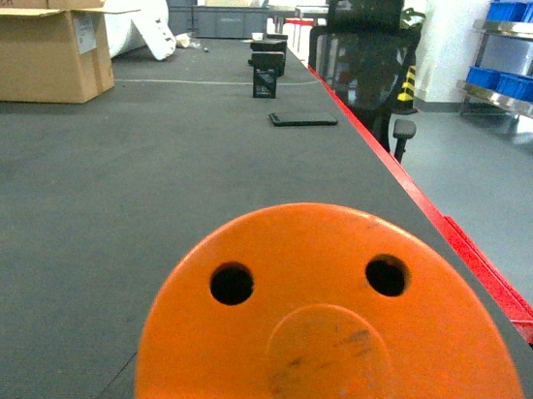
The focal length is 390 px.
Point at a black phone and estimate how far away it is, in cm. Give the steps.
Position in the image: (305, 117)
Endpoints: (270, 119), (335, 118)
Apparent span = sqrt((335 - 270)^2 + (119 - 118)^2) = 65 px
Real span ≈ 17.1 cm
Distance = focal length * real span / apparent span = 390 * 17.1 / 65 = 102.6 cm
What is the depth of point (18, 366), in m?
0.348
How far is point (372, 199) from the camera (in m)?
0.652
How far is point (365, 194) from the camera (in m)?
0.667
